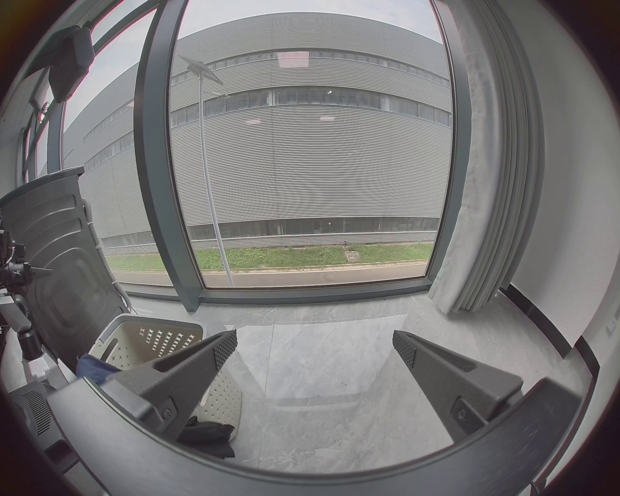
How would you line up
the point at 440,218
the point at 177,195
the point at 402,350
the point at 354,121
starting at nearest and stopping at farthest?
the point at 402,350 → the point at 354,121 → the point at 177,195 → the point at 440,218

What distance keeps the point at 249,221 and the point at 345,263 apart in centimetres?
54.2

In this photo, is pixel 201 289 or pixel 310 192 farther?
pixel 201 289

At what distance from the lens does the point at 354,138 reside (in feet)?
2.074

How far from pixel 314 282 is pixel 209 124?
95.2cm

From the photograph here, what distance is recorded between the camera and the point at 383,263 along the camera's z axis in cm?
92.3

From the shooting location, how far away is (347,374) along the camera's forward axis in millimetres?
532

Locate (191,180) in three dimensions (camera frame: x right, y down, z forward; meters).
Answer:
(-0.560, -0.316, 0.659)

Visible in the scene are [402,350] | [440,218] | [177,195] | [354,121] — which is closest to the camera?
[402,350]

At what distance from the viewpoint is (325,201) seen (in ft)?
2.467

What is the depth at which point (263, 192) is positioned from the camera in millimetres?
715

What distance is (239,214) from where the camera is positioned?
2.459 ft

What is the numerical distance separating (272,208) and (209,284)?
0.617 meters

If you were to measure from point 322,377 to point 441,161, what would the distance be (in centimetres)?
113.7

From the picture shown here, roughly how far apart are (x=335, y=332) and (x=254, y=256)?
0.545 metres

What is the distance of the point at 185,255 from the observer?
75.8 centimetres

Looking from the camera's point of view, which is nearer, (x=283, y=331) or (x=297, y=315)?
(x=283, y=331)

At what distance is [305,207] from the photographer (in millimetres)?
758

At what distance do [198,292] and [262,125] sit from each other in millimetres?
930

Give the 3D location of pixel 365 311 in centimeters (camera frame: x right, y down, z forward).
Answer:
(28.6, 33.2, 82.8)

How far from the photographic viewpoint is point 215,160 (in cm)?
63.1

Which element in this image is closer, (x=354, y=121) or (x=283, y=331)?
(x=354, y=121)

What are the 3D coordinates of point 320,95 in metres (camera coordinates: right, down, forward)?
(0.041, -0.628, 0.544)
